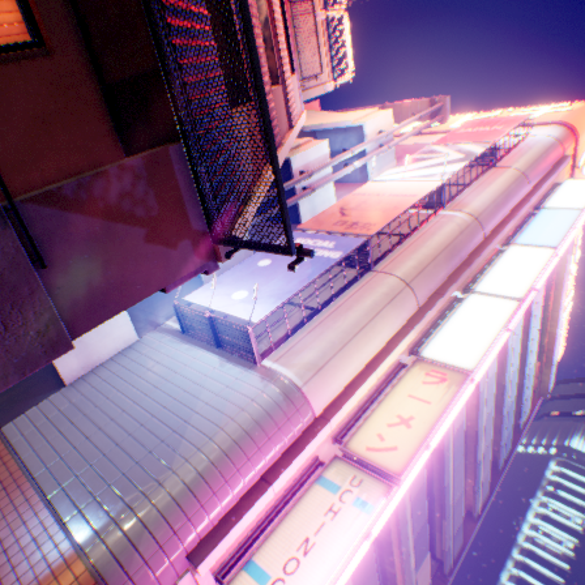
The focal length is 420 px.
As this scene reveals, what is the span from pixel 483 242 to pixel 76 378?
12.5m

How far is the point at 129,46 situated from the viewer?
4.02m

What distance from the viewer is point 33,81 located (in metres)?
4.08

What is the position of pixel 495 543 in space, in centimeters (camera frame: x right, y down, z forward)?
(2560, 3218, 5590)

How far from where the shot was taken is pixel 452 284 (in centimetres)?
1206

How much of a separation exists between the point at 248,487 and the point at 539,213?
15.4 metres

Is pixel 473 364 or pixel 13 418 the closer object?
pixel 13 418

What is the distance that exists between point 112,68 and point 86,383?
7.32 metres

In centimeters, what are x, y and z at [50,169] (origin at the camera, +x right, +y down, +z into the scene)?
(-265, -135, 433)

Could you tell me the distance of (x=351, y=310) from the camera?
10.1 meters

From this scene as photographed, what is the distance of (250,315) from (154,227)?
194 inches

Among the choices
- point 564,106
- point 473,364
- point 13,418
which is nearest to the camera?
point 13,418

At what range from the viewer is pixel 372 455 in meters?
8.50

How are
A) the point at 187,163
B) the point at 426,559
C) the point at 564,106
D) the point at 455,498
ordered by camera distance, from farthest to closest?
the point at 564,106
the point at 455,498
the point at 426,559
the point at 187,163

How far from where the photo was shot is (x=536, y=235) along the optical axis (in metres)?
15.5

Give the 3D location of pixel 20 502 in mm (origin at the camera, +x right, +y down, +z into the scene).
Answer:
(-4654, 3587, 6591)

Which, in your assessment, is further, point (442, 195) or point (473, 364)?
point (442, 195)

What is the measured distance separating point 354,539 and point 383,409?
3.06m

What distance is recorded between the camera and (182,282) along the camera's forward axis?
177 inches

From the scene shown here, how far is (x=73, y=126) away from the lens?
4449 mm

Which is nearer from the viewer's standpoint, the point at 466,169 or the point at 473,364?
the point at 473,364

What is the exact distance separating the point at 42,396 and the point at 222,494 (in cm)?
530

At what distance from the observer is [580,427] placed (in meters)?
69.4
